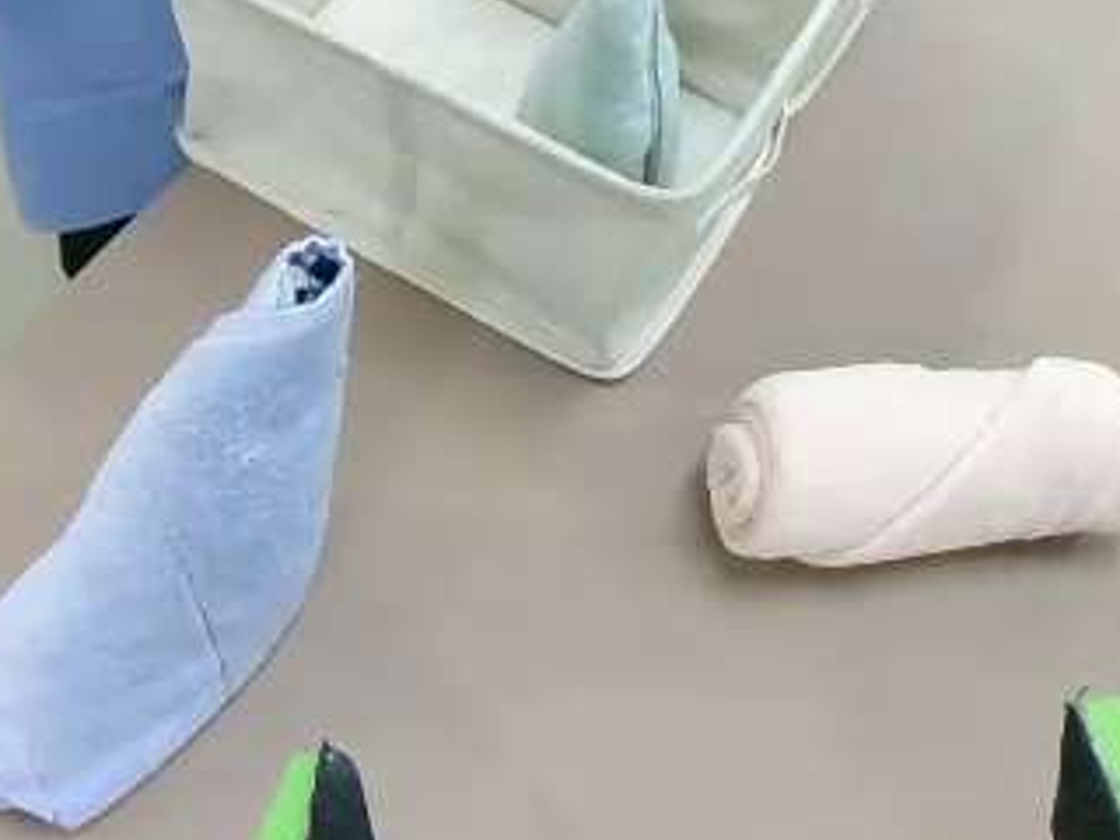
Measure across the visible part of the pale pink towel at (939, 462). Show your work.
Actual size ≈ 8.3 cm
Opposite edges: (929, 369), (948, 546)
Size in pixels = sqrt((948 - 929)^2 + (546 - 369)^2) = 178 px
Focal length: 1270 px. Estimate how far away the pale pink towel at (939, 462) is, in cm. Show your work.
Distance from the camera = focal length * actual size / size in pixels = 1270 * 8.3 / 178 = 59.2 cm
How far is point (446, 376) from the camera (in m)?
0.608
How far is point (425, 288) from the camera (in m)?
0.630
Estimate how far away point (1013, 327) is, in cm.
70.0
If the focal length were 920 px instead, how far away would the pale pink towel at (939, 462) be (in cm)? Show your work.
Distance from the camera = focal length * actual size / size in pixels = 920 * 8.3 / 178 = 42.9 cm
